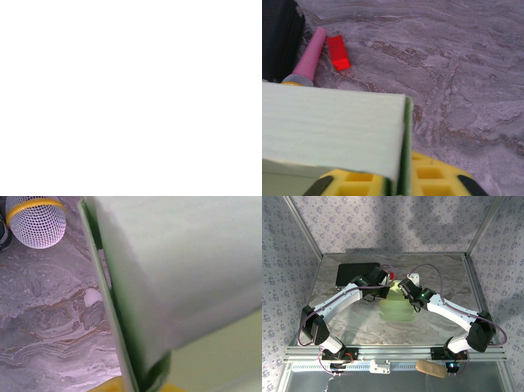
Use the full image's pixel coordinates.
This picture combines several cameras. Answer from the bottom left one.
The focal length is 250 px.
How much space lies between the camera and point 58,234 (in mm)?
221

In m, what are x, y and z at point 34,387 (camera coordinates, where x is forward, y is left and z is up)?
(0.242, 0.096, -0.093)

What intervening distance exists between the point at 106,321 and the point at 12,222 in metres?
0.126

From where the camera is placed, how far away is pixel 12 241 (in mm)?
246

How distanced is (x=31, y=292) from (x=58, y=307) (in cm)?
3.0

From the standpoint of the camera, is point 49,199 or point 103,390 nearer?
point 103,390

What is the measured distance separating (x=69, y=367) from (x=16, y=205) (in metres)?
0.158

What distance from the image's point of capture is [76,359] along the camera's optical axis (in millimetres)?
250

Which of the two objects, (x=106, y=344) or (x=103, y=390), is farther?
(x=106, y=344)

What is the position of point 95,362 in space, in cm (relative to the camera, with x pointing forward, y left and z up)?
(25.2, 3.7, -7.1)

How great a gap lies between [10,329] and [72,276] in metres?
0.081

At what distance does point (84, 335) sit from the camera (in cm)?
25.2

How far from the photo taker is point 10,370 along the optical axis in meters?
0.239

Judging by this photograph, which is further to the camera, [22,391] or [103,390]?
[22,391]

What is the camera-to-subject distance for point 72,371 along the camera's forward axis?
0.249m

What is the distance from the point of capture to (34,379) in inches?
9.55

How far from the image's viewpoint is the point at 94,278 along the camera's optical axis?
25.6cm
